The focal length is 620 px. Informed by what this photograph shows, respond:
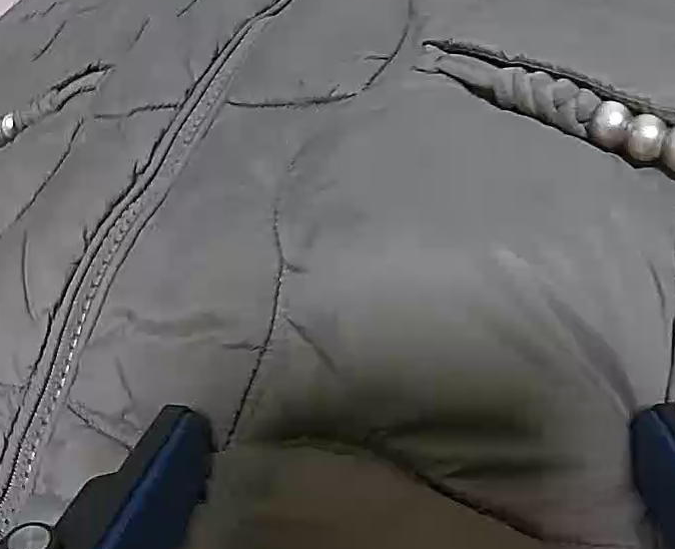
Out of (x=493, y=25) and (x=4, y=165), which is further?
(x=4, y=165)

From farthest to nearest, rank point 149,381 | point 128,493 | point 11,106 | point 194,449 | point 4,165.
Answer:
1. point 11,106
2. point 4,165
3. point 149,381
4. point 194,449
5. point 128,493

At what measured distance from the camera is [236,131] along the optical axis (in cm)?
16.9

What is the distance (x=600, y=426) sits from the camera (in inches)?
3.77

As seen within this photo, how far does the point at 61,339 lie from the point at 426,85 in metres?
0.114

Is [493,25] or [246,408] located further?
[493,25]

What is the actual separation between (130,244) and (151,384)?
0.144ft

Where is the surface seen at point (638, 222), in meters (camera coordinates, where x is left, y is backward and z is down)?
(-0.060, -0.113, -0.010)

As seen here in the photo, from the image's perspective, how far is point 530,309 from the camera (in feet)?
0.352

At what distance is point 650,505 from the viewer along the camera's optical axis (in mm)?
86

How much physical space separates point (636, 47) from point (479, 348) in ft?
0.318

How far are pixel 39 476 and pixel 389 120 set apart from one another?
120 mm

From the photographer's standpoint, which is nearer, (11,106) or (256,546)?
(256,546)

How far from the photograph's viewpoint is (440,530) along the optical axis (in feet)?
0.310

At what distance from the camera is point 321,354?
0.115m

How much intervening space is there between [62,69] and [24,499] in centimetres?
18.8

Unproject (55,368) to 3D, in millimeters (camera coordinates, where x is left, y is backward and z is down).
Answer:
(69, -138, 23)

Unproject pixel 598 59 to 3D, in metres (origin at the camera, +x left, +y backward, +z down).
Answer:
(-0.066, -0.142, -0.056)

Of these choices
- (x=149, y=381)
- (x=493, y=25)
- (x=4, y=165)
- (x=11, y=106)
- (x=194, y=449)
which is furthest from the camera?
(x=11, y=106)

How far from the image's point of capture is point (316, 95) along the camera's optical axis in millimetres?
168

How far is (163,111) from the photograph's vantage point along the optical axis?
18.8 centimetres

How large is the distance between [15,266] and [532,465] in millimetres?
147

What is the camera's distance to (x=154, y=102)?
19.4 cm
